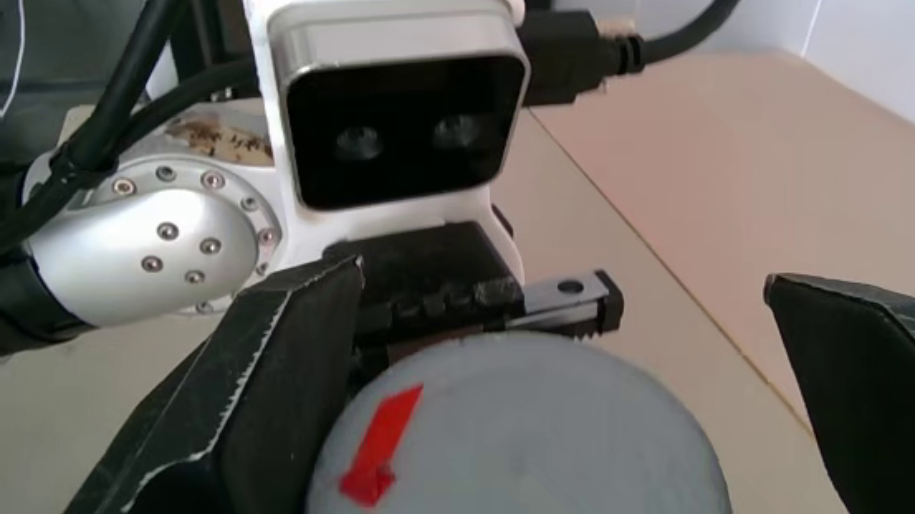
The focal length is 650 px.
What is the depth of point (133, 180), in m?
0.180
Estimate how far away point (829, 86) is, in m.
0.783
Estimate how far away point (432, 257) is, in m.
0.137
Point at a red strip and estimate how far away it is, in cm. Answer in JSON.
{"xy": [369, 478], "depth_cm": 7.0}
